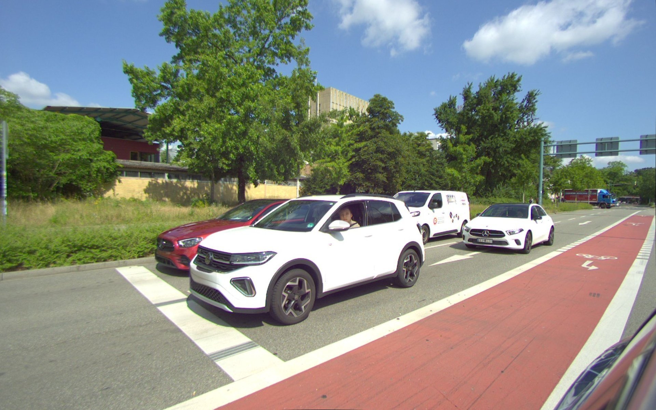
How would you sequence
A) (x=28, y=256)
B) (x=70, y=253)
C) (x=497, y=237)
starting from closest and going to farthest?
1. (x=28, y=256)
2. (x=70, y=253)
3. (x=497, y=237)

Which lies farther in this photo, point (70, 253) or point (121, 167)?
point (121, 167)

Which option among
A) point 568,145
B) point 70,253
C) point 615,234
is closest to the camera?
point 70,253

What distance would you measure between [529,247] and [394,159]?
24098mm

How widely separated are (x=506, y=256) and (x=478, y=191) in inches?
1800

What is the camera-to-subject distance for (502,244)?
958cm

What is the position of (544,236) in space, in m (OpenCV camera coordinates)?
(7.04, 1.09, 10.82)

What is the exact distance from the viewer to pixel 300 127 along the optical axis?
37.6 ft

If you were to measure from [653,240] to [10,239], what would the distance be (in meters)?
19.3

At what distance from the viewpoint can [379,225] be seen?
5.31 meters

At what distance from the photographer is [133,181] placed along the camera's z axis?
84.3 ft

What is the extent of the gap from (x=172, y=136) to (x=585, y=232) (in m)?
22.0

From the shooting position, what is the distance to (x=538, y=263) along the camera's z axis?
797 cm

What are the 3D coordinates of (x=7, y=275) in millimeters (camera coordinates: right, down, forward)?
(-5851, 1319, 6265)

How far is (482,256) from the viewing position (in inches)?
353

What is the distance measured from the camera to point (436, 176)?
43.7m

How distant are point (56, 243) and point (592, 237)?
1774 cm

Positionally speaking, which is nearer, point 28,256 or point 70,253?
point 28,256

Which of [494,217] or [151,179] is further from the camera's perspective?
[151,179]

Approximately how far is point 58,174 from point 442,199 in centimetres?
1951

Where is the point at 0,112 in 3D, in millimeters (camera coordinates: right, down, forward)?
(-12222, -3216, 12835)

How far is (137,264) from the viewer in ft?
24.6

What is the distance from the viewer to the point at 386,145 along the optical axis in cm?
3285
